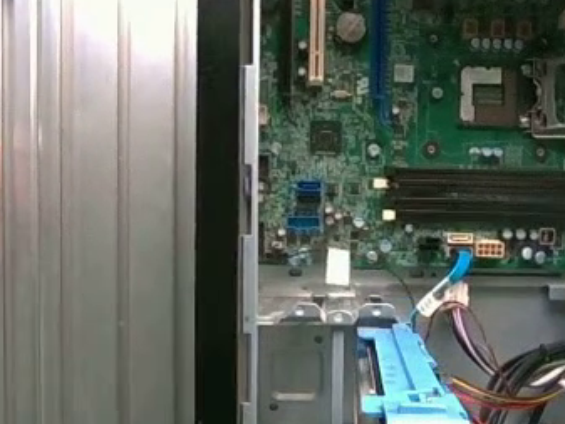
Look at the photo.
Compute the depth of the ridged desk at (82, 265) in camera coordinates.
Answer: About 481 mm.
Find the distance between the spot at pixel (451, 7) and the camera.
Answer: About 442 mm.
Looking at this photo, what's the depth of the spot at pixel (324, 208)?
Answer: About 448 mm.
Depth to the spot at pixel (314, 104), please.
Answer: About 453 mm.
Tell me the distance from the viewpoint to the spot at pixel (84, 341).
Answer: About 478 mm.
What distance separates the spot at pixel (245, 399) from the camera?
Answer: About 304 mm.
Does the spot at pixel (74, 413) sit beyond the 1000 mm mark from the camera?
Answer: No.
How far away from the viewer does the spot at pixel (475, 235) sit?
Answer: About 438 mm.
